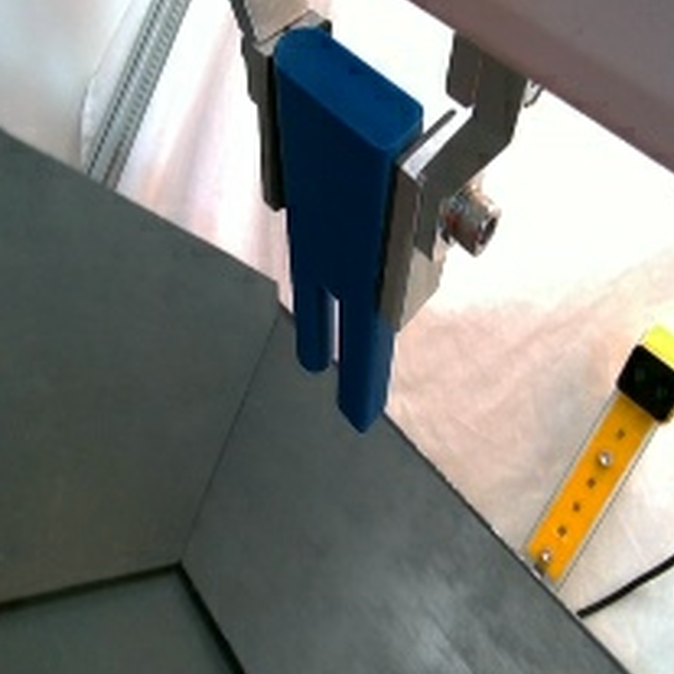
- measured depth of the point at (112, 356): 0.348 m
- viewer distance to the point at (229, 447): 0.443 m
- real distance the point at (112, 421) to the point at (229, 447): 0.121 m
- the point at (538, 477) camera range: 0.501 m
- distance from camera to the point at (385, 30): 0.626 m
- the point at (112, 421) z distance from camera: 0.342 m
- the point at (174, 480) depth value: 0.387 m
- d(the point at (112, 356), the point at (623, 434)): 0.410 m
